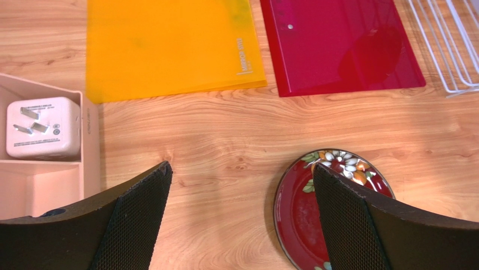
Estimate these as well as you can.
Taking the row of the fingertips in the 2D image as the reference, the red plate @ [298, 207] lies below it.
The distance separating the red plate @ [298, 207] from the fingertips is 17 cm.
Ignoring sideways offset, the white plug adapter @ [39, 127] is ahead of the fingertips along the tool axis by 7 cm.
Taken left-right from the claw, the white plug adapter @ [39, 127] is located 19 cm to the left.
